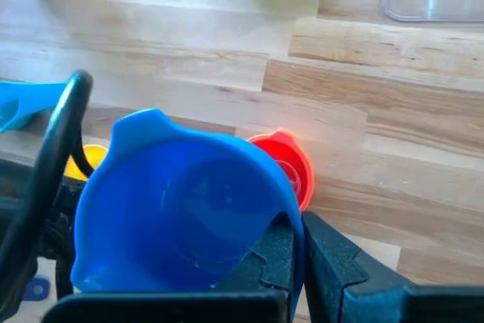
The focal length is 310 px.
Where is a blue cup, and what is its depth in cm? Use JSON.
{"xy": [187, 193], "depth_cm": 13.0}
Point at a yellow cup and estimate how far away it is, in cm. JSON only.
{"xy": [95, 151], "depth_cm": 35.4}
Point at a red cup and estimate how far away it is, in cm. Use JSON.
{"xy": [277, 143], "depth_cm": 30.4}
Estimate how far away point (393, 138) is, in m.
0.314
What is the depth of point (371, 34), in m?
0.326
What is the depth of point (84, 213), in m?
0.101
